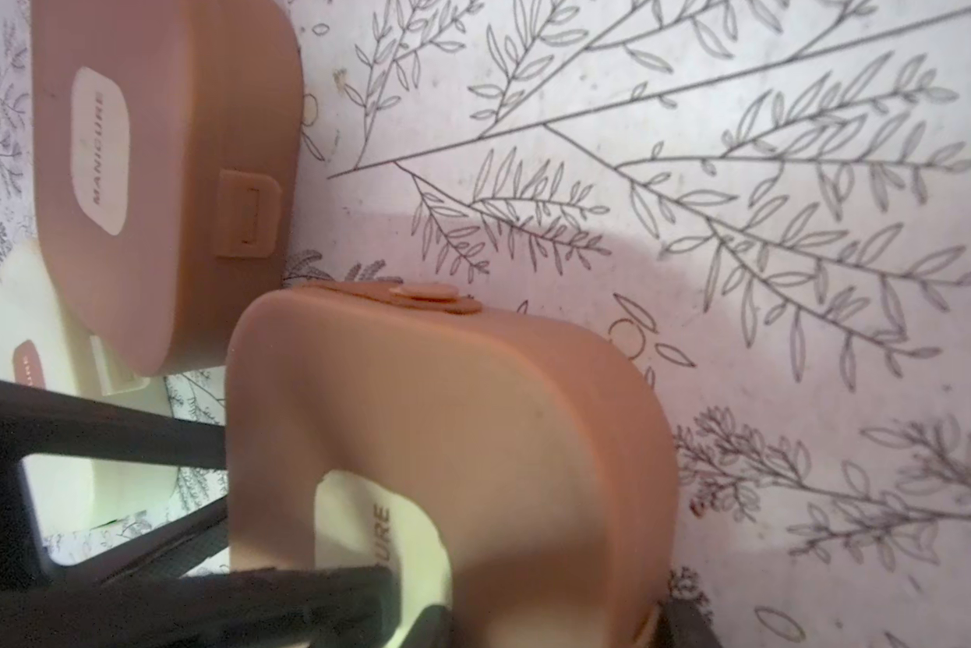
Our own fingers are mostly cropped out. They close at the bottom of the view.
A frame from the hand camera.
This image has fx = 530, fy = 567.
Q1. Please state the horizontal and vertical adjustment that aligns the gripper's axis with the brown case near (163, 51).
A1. Left: 9.5 centimeters, up: 9.0 centimeters

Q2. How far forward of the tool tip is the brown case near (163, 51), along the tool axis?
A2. 7.7 centimeters

